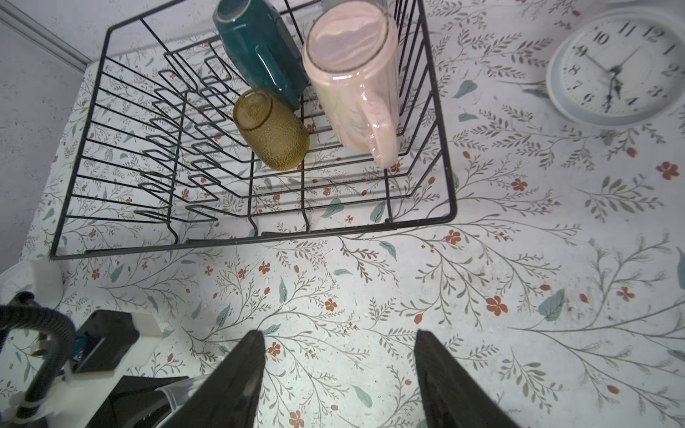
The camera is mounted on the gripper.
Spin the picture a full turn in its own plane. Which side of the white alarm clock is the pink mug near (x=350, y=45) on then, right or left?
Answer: Left
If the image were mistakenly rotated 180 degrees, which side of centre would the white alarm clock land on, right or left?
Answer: Left
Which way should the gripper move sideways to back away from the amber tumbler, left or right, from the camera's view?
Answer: Right
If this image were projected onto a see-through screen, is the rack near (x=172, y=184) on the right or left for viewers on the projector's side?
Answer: Left
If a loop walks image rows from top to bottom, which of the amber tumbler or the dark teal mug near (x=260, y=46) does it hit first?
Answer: The dark teal mug
